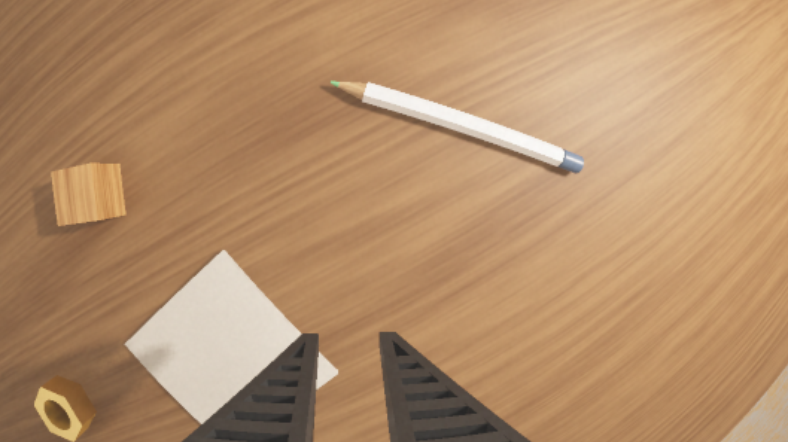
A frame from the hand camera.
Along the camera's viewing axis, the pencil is 19.4 cm out.
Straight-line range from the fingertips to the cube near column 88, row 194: 15.2 cm.
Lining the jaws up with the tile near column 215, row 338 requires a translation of 7.3 cm left and 5.7 cm down.
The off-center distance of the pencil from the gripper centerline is 5.9 cm right.
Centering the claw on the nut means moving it 18.0 cm left and 10.9 cm down.
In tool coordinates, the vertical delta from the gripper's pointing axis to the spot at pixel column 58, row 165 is 3.8 cm up.
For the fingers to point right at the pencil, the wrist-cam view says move up.
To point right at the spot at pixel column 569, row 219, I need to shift 12.7 cm right and 0.4 cm up.
